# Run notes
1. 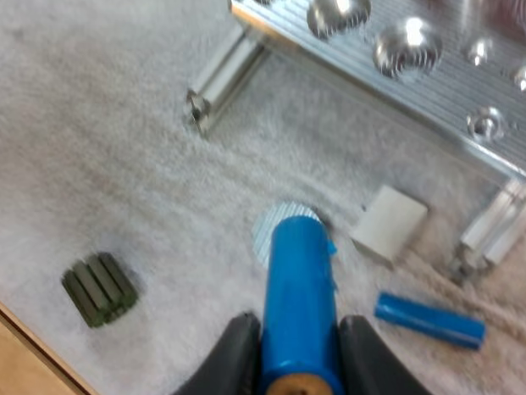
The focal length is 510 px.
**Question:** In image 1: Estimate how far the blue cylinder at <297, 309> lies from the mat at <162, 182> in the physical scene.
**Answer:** ~31.8 cm.

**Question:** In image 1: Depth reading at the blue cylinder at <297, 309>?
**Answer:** ~10.5 cm.

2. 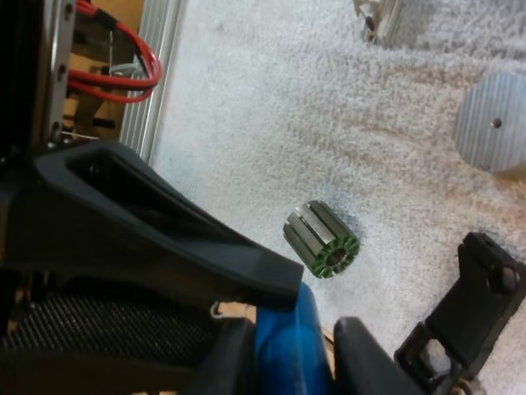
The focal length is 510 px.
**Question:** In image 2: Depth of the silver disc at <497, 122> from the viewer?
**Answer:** ~25.7 cm.

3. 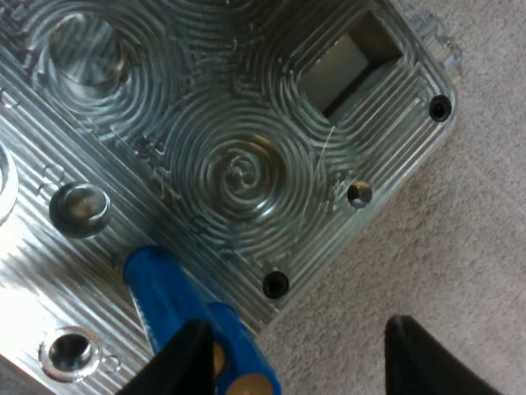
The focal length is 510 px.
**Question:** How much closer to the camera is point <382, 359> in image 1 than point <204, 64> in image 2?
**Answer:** 46.6 cm.

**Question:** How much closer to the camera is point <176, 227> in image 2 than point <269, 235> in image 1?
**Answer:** 19.5 cm.

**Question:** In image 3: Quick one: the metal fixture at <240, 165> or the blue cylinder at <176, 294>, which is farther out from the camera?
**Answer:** The metal fixture.

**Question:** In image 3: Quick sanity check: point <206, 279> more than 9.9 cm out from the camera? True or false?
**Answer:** True.

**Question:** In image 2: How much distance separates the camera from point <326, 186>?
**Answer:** ~39.2 cm.

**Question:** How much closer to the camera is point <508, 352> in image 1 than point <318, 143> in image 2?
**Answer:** 9.3 cm.

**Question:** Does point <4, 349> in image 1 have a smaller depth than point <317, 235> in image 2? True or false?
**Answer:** False.

